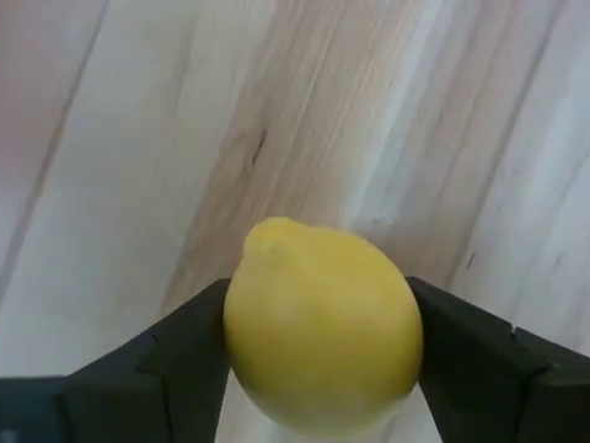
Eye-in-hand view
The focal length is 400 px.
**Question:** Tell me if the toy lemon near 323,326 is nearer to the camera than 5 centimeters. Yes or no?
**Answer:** no

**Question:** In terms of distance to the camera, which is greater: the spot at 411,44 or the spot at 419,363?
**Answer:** spot at 411,44

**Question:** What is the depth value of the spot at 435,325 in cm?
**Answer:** 8.5

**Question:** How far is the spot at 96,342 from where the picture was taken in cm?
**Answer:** 11.3

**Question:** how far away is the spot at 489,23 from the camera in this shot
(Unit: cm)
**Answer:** 11.6

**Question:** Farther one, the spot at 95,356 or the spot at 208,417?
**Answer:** spot at 95,356

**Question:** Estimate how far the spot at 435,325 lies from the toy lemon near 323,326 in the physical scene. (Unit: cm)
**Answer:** 2.6

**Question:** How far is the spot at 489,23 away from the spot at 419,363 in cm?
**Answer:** 9.6

